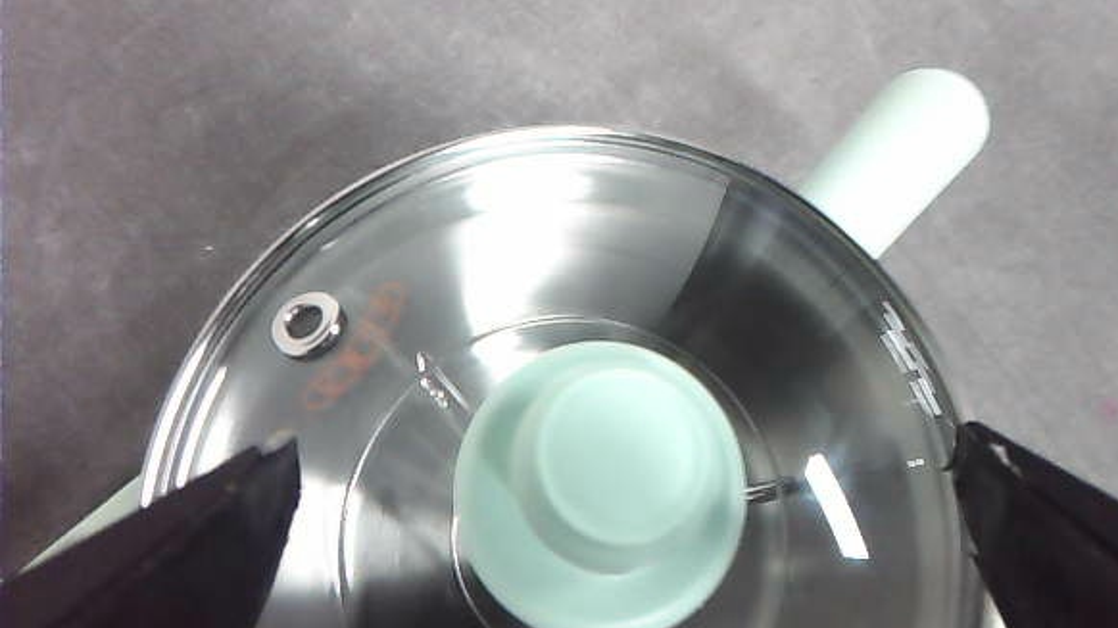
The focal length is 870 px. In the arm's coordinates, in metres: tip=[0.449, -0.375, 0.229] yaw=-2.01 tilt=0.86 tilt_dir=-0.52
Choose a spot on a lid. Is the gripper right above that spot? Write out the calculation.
Lid: pixel (559, 438)
Going straight down, the gripper lands at: (634, 460)
Offset right in the image ≈ -0.011 m
Offset up in the image ≈ 0.003 m
Image right, in the arm's axes = (cos(yaw), sin(yaw)) = (cos(-2.01), sin(-2.01)) = (-0.425, -0.905)
Image up, in the arm's axes = (-sin(yaw), cos(yaw)) = (0.905, -0.425)
Move = offset right × image right + offset up × image up = -0.011 × (-0.425, -0.905) + 0.003 × (0.905, -0.425) = (0.007, 0.009) m
New position = tip + move = (0.449, -0.375) + (0.007, 0.009) = (0.456, -0.366) m
Distance to move = √(0.007² + 0.009²) = 0.011 m
Lined up (within 0.02 m)? 0.011 < 0.02, so yes
